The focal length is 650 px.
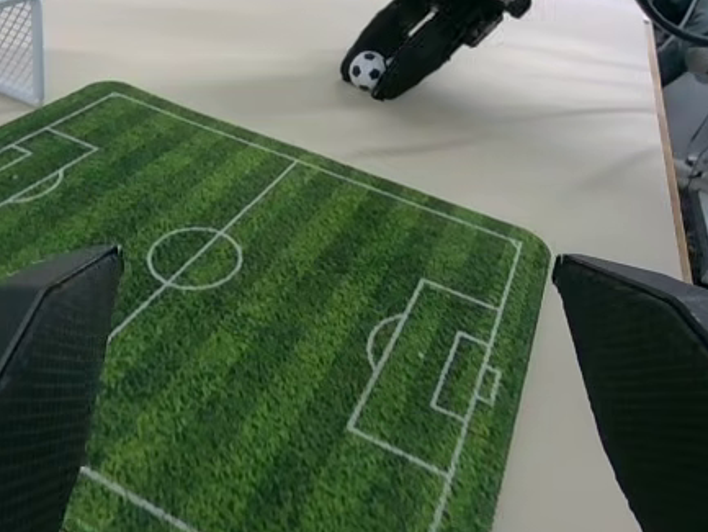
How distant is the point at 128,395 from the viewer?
176mm

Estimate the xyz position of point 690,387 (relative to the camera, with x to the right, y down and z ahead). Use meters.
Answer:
(0.036, 0.013, 0.073)

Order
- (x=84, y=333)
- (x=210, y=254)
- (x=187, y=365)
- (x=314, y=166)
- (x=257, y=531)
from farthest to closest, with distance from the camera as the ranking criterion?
(x=314, y=166) → (x=210, y=254) → (x=187, y=365) → (x=257, y=531) → (x=84, y=333)

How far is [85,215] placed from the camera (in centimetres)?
23.4

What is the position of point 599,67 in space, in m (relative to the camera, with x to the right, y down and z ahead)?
(0.185, -0.150, 0.497)

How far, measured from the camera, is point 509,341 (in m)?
0.23

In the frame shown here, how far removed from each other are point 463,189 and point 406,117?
0.07 metres

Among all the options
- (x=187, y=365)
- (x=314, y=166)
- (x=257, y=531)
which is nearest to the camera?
(x=257, y=531)

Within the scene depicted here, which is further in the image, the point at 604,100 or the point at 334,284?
the point at 604,100

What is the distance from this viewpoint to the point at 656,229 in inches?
12.33

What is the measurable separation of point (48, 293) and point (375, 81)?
0.32 metres

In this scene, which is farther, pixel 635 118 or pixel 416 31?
pixel 635 118

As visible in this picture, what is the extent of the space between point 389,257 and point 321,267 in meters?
0.03

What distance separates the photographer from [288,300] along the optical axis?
22.0cm

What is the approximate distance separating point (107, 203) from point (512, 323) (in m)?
0.16

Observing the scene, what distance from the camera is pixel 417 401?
0.645ft

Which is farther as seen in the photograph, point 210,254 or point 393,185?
point 393,185

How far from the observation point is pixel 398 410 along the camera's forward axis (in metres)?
0.19

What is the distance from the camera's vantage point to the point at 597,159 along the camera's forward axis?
36.3 centimetres

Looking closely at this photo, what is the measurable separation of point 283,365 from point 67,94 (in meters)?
0.20

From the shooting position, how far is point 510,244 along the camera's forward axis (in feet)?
0.90

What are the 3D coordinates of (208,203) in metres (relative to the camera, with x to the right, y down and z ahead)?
(-0.059, -0.025, 0.255)
